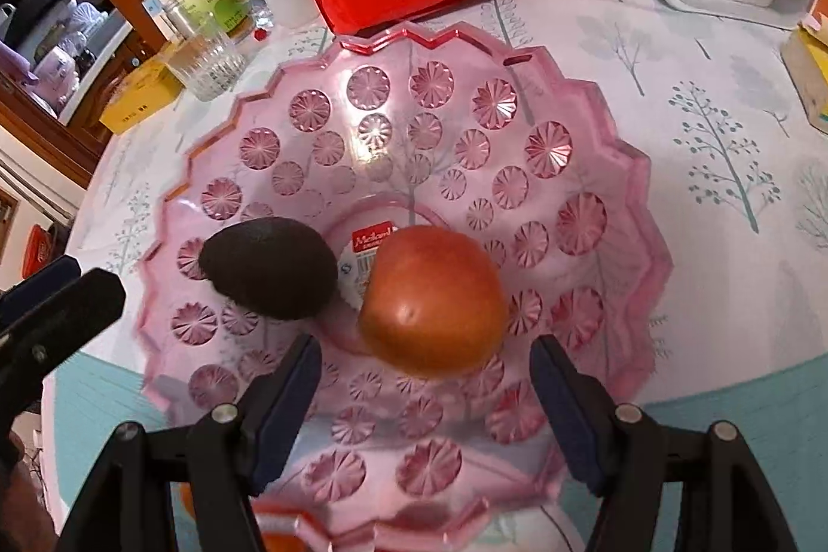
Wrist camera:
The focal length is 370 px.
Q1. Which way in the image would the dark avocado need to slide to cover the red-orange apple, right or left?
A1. Right.

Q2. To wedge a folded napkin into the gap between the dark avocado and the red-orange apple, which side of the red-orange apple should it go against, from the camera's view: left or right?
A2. Left.

